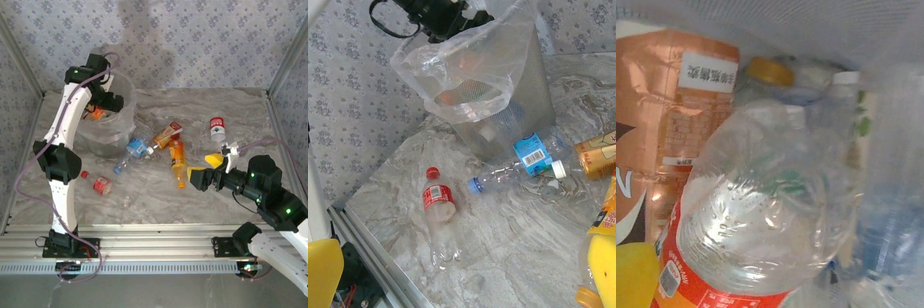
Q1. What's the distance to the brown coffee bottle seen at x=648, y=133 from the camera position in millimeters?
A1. It's roughly 135 millimetres from the lens.

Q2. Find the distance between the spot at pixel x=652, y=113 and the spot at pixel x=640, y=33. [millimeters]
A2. My estimate is 31 millimetres.

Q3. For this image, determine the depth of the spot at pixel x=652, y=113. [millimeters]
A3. 133 millimetres, roughly.

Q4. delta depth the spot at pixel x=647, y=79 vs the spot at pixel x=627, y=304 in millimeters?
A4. Around 44 millimetres, I think.

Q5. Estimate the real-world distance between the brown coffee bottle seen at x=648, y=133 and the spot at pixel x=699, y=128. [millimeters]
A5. Around 20 millimetres, point to point.

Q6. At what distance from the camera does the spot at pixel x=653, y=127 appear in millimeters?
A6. Around 134 millimetres.

